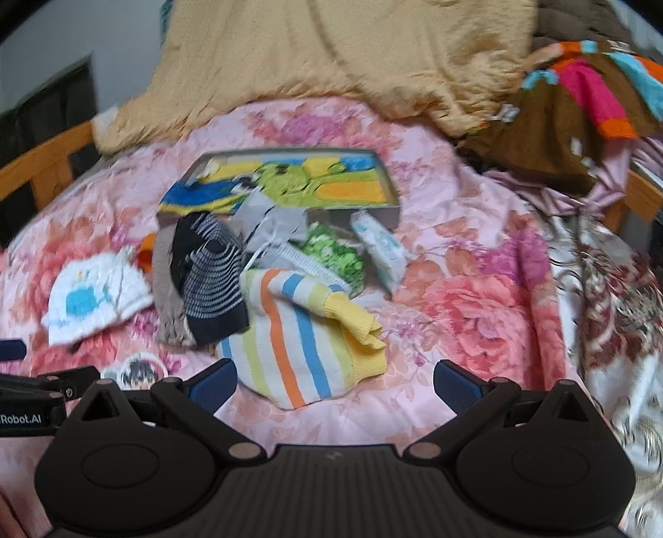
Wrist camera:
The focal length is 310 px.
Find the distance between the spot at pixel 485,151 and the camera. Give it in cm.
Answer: Somewhere near 49.0 centimetres.
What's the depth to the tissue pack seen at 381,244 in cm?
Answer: 33.2 centimetres, roughly.
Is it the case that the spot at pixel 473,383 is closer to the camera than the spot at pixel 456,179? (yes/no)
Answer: yes
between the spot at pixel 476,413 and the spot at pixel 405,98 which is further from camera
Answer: It's the spot at pixel 405,98.
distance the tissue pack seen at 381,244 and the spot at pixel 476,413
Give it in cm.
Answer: Just about 27.6 centimetres.
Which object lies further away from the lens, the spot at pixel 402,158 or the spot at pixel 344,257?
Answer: The spot at pixel 402,158 is the farther one.
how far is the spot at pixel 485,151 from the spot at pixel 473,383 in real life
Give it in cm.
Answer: 54.4 centimetres
